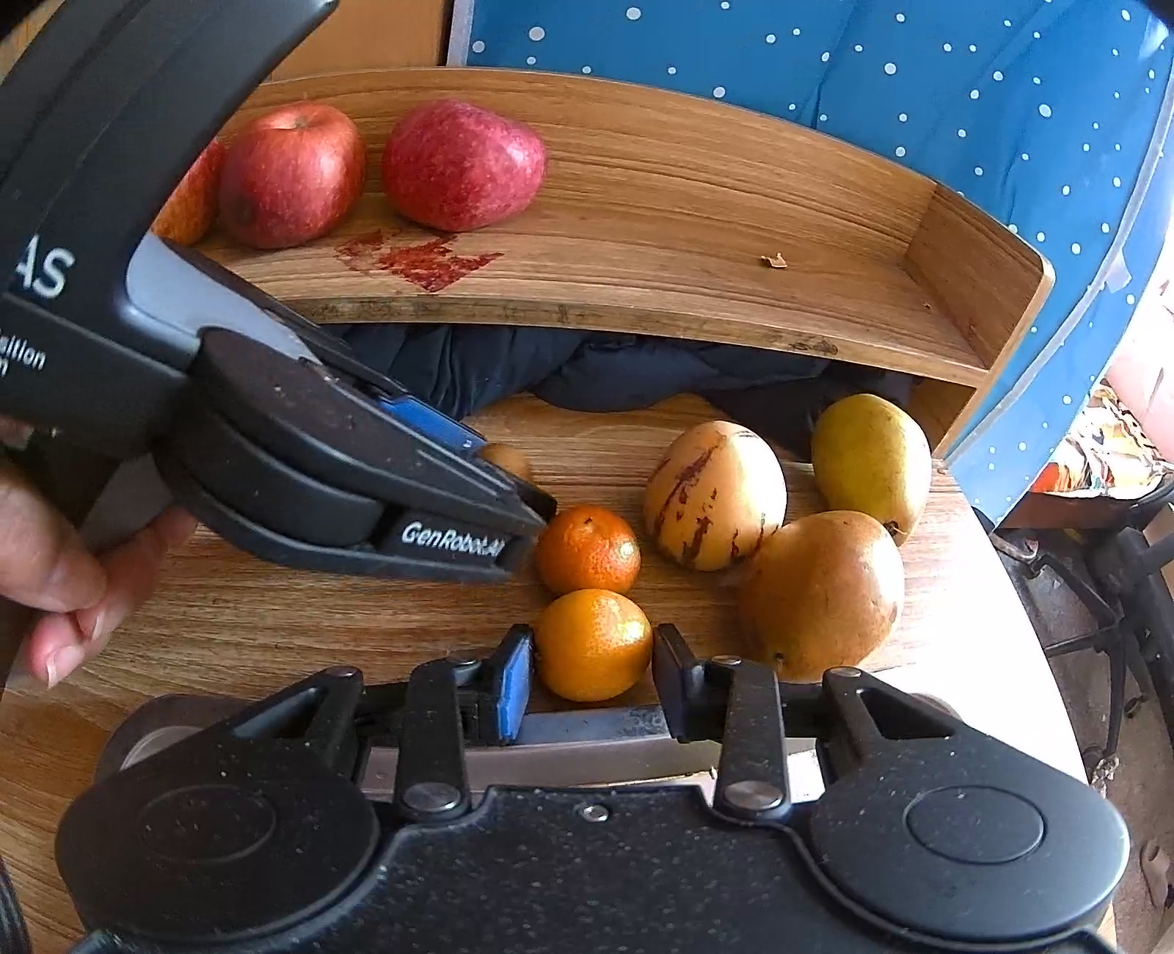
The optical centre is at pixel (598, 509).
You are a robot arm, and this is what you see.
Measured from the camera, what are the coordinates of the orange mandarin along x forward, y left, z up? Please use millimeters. (145, 0, -38)
